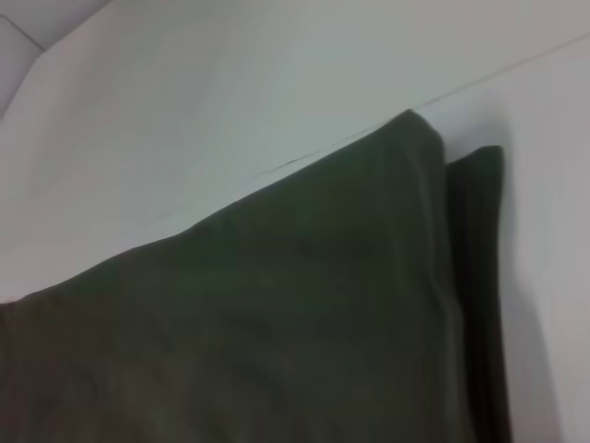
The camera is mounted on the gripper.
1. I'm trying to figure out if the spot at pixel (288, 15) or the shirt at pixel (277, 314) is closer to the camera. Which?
Should be the shirt at pixel (277, 314).
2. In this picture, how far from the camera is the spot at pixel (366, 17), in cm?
That's 46.3 centimeters.
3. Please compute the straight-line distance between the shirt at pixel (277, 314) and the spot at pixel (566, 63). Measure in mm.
The distance is about 216 millimeters.
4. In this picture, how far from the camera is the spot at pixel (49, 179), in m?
Around 0.708 meters.
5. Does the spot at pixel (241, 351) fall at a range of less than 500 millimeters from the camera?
Yep
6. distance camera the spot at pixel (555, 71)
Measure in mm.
Roughly 313 millimeters from the viewpoint.
